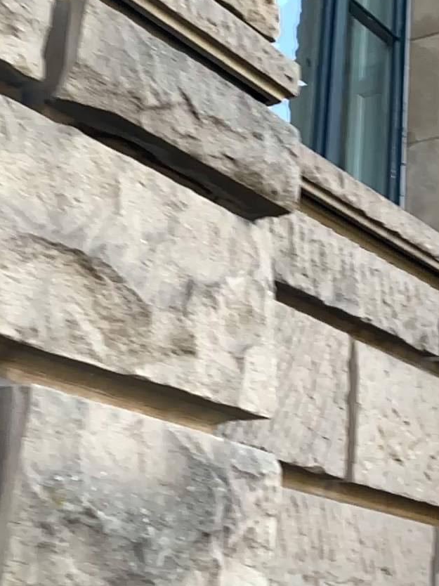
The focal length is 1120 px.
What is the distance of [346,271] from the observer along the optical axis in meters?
3.73

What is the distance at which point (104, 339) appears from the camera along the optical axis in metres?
2.28

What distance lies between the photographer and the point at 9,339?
2141 millimetres

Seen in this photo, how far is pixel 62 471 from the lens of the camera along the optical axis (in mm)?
2107

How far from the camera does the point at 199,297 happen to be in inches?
99.7

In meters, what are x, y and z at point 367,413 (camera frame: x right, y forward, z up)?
(0.49, 3.75, -0.39)

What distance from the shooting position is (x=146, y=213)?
243 centimetres

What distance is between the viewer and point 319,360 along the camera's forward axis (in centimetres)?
358

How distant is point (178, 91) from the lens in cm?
255

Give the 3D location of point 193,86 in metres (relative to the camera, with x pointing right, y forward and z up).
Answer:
(-0.06, 2.67, 0.49)

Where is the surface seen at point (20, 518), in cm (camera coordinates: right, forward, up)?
(-34, 203, -38)

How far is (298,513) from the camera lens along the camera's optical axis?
341 cm
